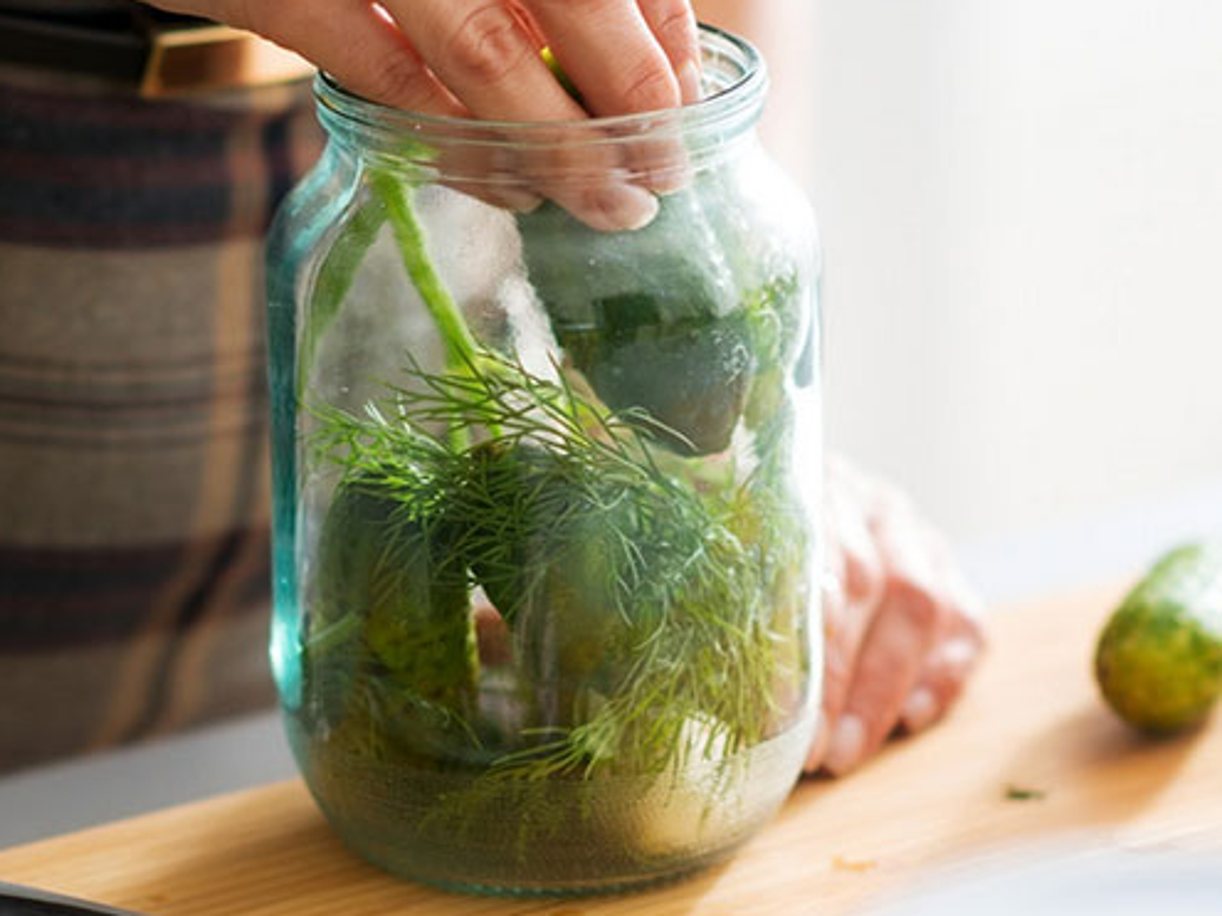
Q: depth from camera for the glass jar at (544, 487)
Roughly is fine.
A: 100 cm
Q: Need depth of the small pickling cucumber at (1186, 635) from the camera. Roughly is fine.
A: 111 cm
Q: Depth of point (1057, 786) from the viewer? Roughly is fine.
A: 111 cm
